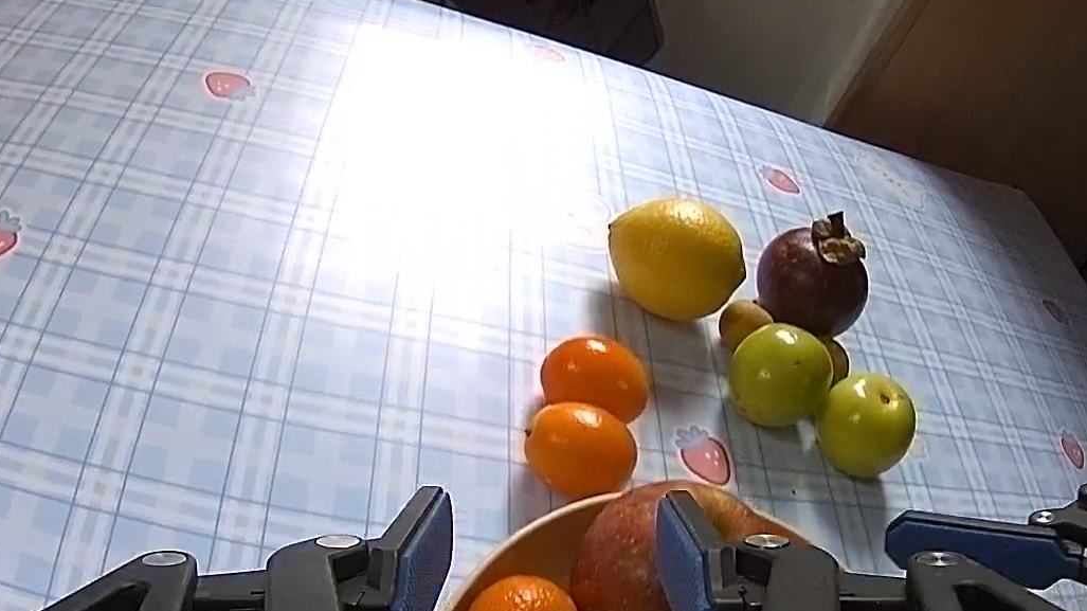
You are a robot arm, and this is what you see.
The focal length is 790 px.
Question: left or right: which way should the dark purple fruit at <812, 277> move to be centred horizontally in the shot?
A. right
B. left
Answer: B

Question: Is the lemon at <676, 254> over 3.3in wide?
A. No
B. Yes
Answer: A

Question: Consider the lemon at <676, 254>. Is the blue checked cloth at <200, 254> to its right or its left in the image?
A. right
B. left
Answer: B

